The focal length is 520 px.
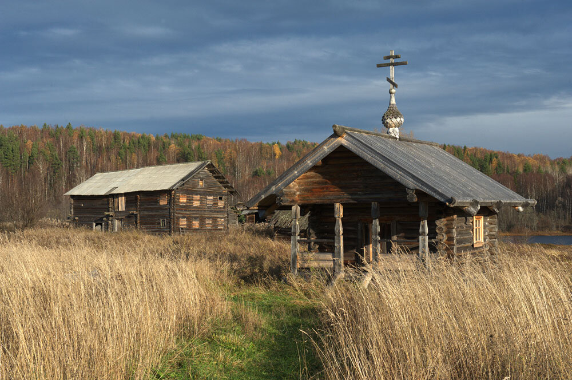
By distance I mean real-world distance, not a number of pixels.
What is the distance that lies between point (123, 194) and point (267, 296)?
33048 mm

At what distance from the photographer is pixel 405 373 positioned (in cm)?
516

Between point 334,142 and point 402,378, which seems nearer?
point 402,378

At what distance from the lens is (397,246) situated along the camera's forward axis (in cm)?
1376

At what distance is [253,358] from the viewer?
781cm

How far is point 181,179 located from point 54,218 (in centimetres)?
2474

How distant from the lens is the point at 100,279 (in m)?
8.94

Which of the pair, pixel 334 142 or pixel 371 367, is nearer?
pixel 371 367

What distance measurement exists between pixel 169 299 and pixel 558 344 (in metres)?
5.64

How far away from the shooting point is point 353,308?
305 inches

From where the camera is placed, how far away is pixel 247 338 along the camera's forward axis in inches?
339

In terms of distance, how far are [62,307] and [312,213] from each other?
995cm

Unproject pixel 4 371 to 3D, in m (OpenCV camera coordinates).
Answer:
(-2.92, 1.87, 5.39)

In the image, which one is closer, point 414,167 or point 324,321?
point 324,321

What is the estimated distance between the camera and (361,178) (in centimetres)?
1327

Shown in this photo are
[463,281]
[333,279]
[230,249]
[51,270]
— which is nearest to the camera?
[463,281]

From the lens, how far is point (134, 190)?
4103 centimetres

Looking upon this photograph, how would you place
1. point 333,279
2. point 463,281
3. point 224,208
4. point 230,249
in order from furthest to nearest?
point 224,208, point 230,249, point 333,279, point 463,281

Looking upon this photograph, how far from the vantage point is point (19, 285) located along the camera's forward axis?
318 inches

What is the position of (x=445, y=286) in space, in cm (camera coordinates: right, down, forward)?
(212, 128, 692)

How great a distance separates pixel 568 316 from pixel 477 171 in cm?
1290

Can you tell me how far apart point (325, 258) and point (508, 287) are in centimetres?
766

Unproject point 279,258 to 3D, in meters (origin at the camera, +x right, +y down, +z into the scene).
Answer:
(-0.23, 2.37, 18.08)
